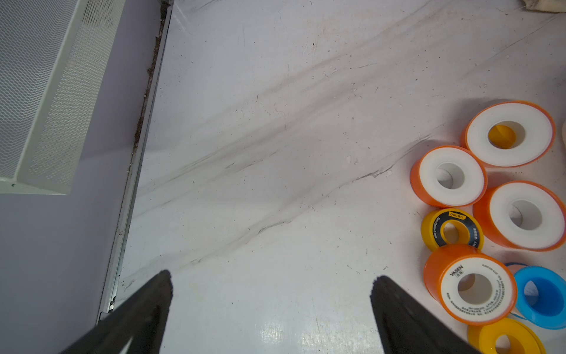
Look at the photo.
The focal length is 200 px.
### Straight-line distance, gripper fingertips to the white perforated-metal basket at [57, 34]?
Options: 0.252 meters | 0.163 meters
0.252 meters

### my fingertips and the orange spool at [468, 280]: how far apart?
Options: 0.159 meters | 0.256 meters
0.256 meters

### What horizontal-and-vertical displacement aligns the gripper with the yellow spool at [500, 328]?
Options: right by 0.232 meters, up by 0.141 meters | left by 0.232 meters, up by 0.141 meters | right by 0.232 meters, down by 0.141 meters | left by 0.232 meters, down by 0.141 meters
right by 0.232 meters, down by 0.141 meters

### What's the depth of the yellow spool at [500, 328] in this frame?
Options: 0.136 meters | 0.484 meters | 0.317 meters | 0.208 meters
0.208 meters

### Work out how far the black-and-yellow spool at [470, 235] is from the camera's viewpoint.
Options: 0.231 meters | 0.506 meters
0.231 meters

### State the lateral offset of the black-and-yellow spool at [470, 235] with respect to the gripper tips.
Options: right by 0.224 meters | left by 0.224 meters
right by 0.224 meters

